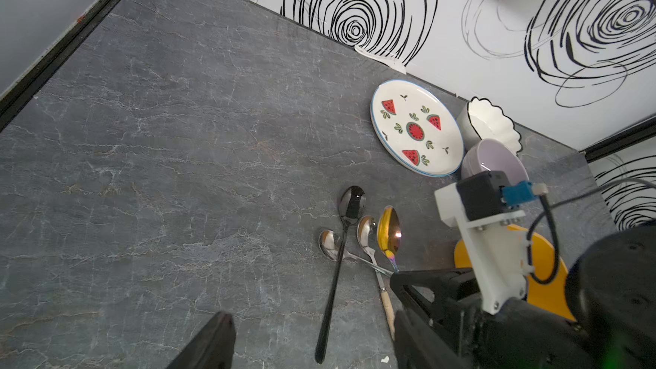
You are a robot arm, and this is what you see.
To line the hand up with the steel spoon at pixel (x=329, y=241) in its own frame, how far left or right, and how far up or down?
It's 2.2 cm right and 13.3 cm down in the gripper's frame.
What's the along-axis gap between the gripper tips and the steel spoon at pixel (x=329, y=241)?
Still 20.3 cm.
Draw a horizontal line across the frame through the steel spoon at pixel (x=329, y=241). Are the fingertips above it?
No.
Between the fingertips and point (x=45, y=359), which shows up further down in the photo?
Point (x=45, y=359) is further down in the photo.
